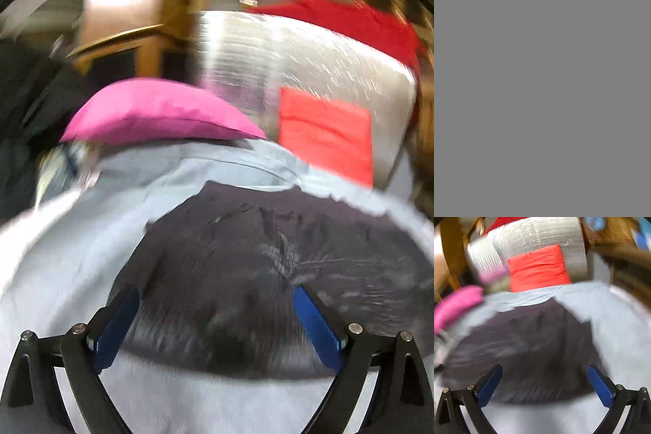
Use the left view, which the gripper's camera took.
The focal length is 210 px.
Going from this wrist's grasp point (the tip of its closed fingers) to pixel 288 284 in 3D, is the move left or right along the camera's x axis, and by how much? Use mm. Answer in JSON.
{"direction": "right", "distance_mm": 77}

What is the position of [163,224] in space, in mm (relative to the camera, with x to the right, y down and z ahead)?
(-61, 9, 230)

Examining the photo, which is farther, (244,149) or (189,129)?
(244,149)

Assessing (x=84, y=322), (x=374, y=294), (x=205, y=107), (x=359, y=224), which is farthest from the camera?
(x=205, y=107)

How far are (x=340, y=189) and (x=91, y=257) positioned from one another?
1.817ft

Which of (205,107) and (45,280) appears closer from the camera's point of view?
(45,280)

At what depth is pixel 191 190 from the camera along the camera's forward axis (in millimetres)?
372

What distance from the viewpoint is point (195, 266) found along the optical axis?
212mm

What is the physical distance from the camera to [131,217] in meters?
0.302

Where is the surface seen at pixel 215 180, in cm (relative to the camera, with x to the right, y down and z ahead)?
(-0.3, -7.3, 40.1)

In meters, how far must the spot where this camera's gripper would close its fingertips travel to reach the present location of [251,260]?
0.093

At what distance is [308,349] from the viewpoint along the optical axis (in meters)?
0.144

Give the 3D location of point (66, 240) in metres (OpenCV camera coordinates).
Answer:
(-0.232, 0.032, 0.253)

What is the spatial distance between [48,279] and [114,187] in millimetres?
244

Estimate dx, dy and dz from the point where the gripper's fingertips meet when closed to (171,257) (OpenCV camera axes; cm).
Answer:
(-4.5, -0.1, 7.3)

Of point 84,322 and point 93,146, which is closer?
point 84,322

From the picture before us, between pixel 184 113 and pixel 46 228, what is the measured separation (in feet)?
1.093

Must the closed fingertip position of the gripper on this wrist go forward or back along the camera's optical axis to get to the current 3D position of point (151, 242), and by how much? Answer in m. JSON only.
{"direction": "forward", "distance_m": 0.066}

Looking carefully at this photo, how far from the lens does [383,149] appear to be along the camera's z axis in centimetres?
65.8

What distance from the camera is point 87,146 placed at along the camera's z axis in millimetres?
410

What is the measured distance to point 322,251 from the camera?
242 mm

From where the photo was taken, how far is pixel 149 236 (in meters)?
0.198

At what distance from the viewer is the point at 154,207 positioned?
1.063 ft

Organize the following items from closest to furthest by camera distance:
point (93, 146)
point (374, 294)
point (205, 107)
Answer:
point (374, 294) < point (205, 107) < point (93, 146)

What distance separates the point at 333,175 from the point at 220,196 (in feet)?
1.239

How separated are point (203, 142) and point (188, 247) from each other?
286 millimetres

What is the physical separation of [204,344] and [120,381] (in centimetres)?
8.2
